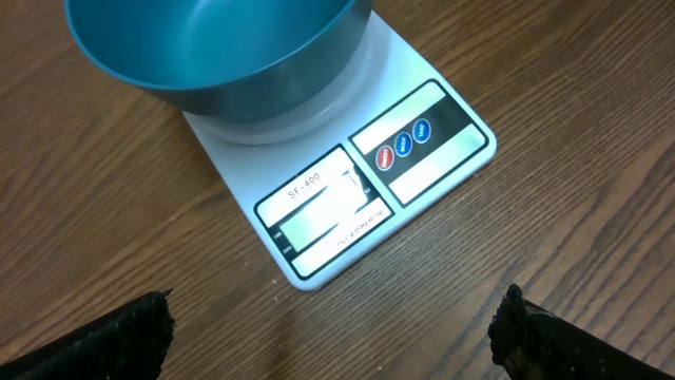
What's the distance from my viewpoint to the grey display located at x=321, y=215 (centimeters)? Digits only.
20
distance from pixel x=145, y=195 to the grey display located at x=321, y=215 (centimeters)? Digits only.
14
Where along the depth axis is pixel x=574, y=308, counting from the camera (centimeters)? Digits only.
19
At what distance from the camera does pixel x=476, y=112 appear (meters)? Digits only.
0.23
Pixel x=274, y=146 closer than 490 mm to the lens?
yep
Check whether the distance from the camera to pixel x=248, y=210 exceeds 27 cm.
nope
